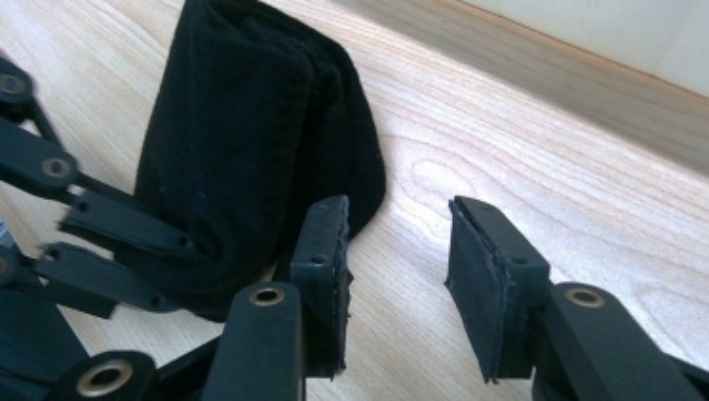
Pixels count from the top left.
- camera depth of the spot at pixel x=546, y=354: 6.5 centimeters
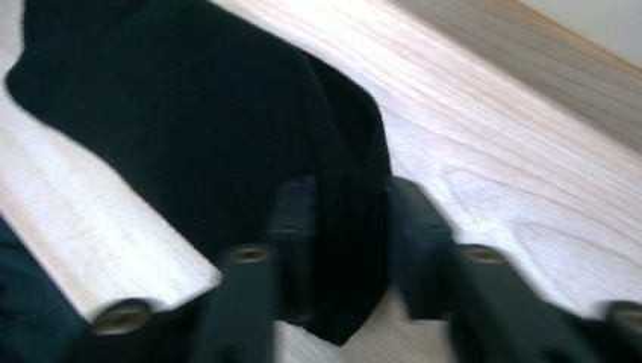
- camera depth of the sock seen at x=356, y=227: 9.7 centimeters
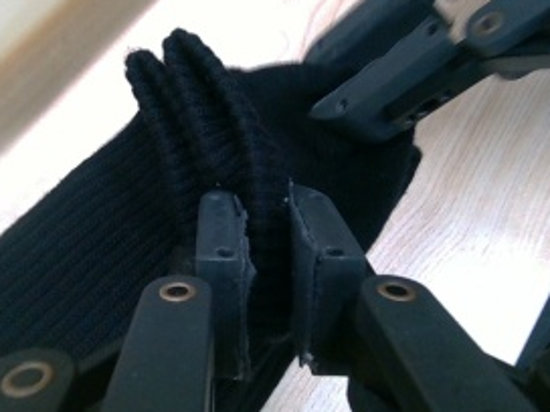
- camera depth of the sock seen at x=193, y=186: 9.7 centimeters
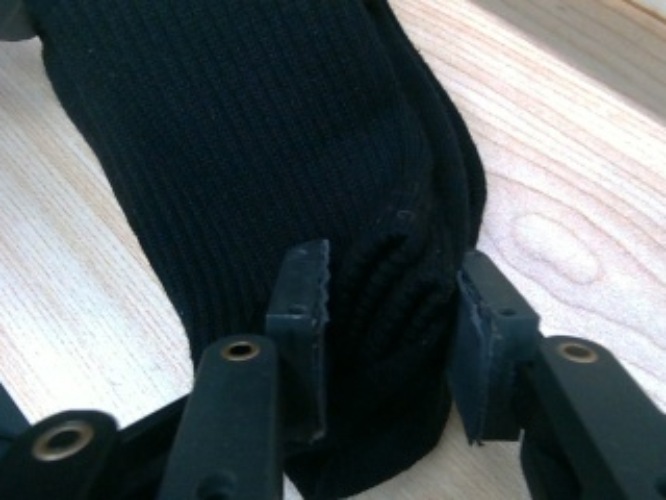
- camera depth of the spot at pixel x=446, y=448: 9.7 centimeters
